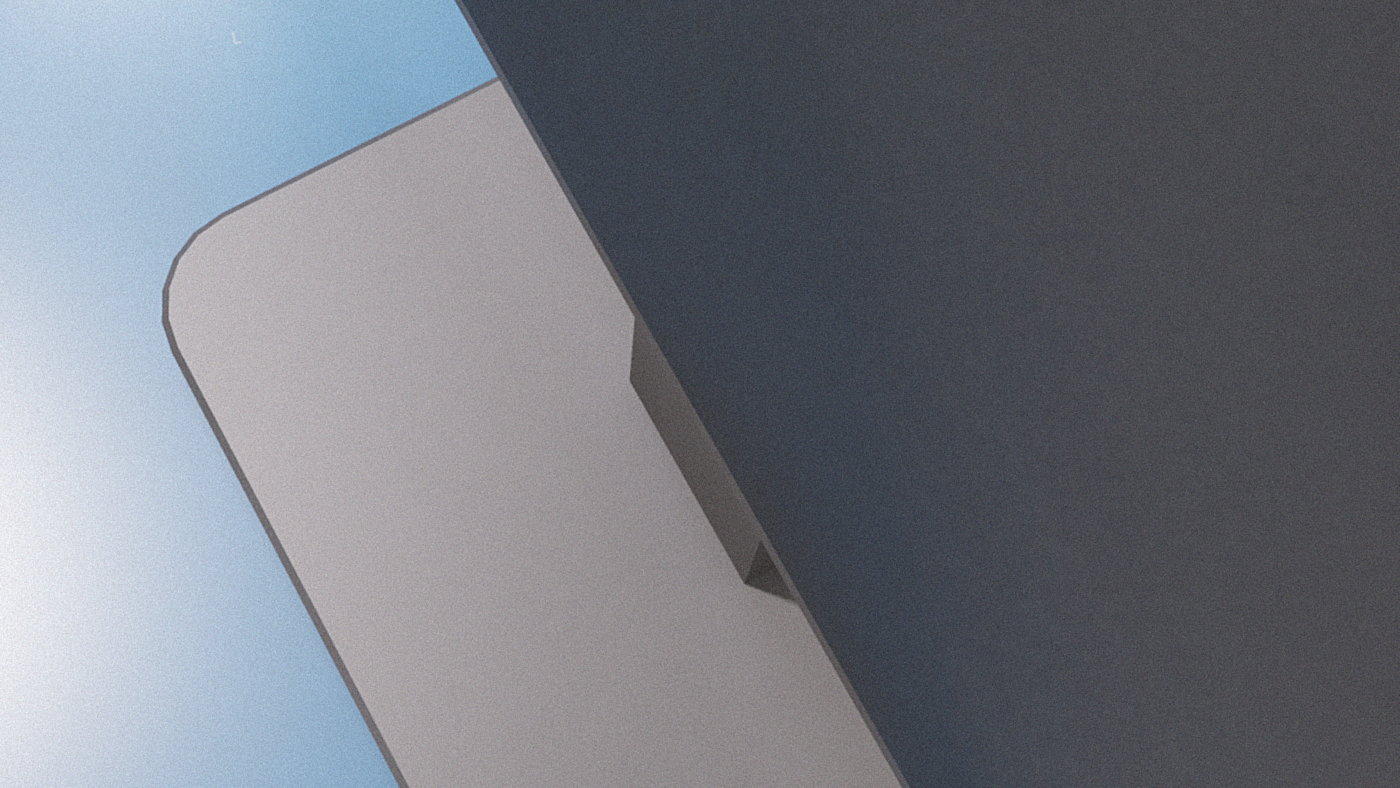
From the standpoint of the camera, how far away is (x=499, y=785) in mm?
568

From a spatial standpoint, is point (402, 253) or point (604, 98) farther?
point (402, 253)

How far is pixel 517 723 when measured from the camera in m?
0.572

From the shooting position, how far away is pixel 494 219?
0.601 metres

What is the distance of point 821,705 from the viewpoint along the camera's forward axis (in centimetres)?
57.6

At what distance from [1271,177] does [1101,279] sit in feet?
0.147

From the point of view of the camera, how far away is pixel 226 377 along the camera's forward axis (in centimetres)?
58.9

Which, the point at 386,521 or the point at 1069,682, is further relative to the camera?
the point at 386,521

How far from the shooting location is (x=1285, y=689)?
0.777 feet

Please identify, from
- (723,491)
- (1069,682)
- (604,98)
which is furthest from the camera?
(723,491)

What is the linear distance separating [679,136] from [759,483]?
94 mm

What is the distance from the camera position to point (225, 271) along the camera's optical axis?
1.952ft

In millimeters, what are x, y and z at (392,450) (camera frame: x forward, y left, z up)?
(586, 71, -13)

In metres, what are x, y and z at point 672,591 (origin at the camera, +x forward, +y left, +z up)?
(0.581, 0.006, -0.045)

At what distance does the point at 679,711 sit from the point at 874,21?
33.9 centimetres

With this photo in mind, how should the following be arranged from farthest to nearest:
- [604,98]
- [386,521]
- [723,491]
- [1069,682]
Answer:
[386,521] > [723,491] > [604,98] > [1069,682]

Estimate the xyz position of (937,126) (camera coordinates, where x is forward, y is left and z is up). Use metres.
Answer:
(0.251, -0.024, 0.027)

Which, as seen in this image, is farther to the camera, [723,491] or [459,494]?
[459,494]

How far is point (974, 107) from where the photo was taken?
23.8 cm

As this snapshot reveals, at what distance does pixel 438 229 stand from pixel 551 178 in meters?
0.030

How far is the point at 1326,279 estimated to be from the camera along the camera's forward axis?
0.184m

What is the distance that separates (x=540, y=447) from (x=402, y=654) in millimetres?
57

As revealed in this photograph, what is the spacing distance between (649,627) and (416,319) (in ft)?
0.299
